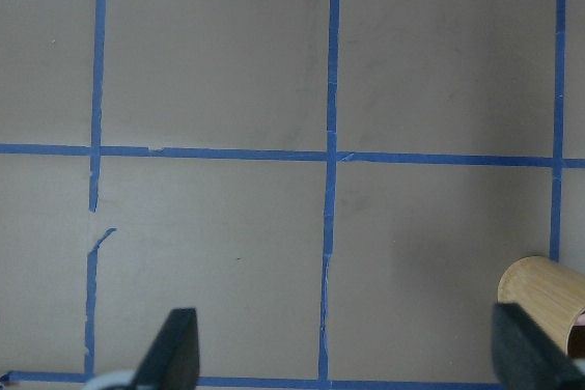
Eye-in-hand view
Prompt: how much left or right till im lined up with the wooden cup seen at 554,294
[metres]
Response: 0.202 metres to the right

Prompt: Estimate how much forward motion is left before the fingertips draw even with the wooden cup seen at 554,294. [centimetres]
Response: 24.7 centimetres

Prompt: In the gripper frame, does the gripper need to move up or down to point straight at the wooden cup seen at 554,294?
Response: down

